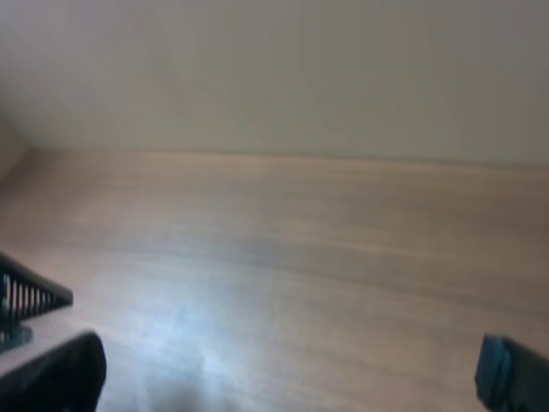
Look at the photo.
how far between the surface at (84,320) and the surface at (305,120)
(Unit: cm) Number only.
45.4

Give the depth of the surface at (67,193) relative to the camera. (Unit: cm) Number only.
84.1

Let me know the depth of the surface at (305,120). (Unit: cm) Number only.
63.9

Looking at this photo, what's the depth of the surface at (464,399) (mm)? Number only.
382

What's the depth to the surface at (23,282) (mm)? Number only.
349

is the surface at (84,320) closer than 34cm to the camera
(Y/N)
N

